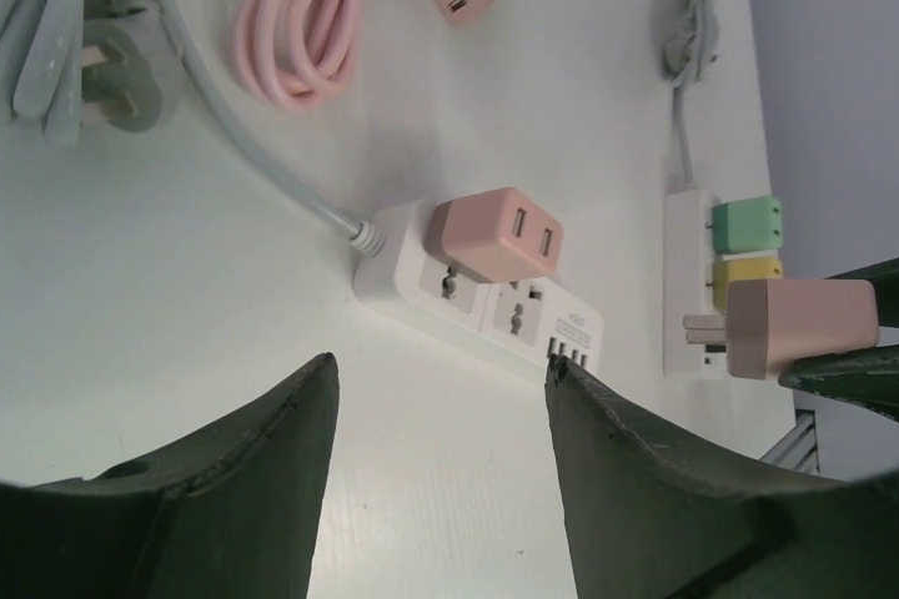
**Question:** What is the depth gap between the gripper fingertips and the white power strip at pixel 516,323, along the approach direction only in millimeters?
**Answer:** 86 millimetres

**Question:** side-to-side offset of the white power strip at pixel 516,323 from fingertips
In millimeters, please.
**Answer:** right 37 millimetres

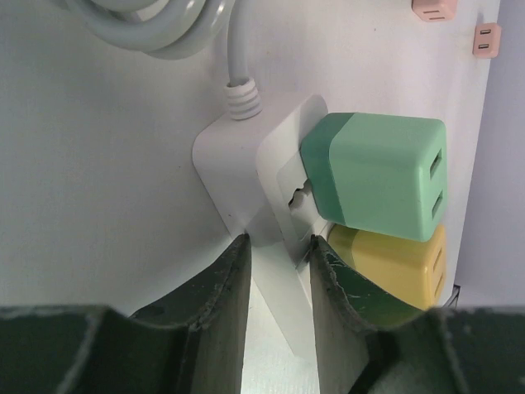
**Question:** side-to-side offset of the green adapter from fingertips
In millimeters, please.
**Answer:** right 30 millimetres

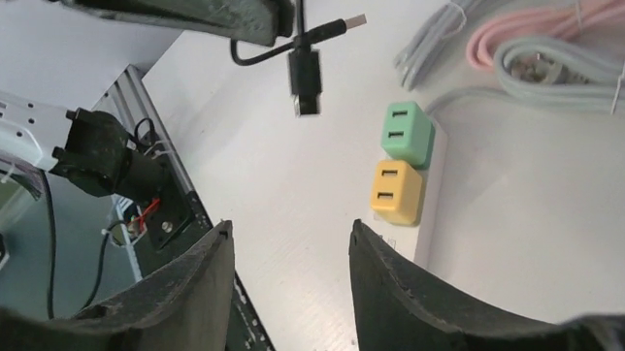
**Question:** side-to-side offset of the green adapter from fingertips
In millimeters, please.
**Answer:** right 86 millimetres

